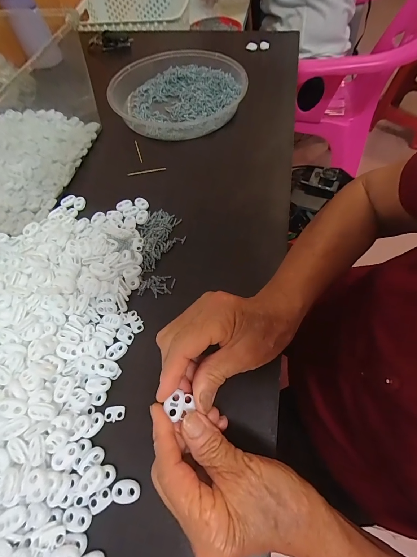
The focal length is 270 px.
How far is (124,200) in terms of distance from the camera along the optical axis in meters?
0.374

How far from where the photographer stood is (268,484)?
0.168 meters

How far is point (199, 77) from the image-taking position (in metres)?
0.502

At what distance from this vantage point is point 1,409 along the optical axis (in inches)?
8.66

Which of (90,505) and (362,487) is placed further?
(362,487)

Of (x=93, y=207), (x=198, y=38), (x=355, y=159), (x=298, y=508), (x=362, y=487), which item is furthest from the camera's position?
(x=355, y=159)

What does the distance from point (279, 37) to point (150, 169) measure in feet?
1.543

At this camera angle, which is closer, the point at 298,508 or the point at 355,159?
the point at 298,508

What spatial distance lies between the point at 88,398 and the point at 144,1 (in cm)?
110.7

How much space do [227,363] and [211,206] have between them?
0.227 metres

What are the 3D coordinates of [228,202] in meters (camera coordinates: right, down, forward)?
(0.028, -0.104, 0.370)

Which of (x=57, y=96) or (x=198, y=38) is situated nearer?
(x=57, y=96)

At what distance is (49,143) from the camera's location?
422 mm

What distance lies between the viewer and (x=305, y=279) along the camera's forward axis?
0.793 ft

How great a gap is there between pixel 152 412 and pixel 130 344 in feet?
0.319

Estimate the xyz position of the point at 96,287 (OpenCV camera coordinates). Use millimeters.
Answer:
(-121, 10, 292)

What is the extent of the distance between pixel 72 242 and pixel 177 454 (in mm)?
253

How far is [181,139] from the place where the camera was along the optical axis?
43.9 cm

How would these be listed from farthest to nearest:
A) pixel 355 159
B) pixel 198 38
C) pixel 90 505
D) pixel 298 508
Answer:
1. pixel 355 159
2. pixel 198 38
3. pixel 90 505
4. pixel 298 508

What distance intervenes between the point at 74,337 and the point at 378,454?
1.040ft

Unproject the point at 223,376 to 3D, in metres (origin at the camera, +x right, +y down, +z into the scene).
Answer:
(0.011, 0.074, 0.203)

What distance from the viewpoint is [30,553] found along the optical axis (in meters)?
0.199

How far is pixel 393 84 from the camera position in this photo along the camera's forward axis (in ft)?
4.522
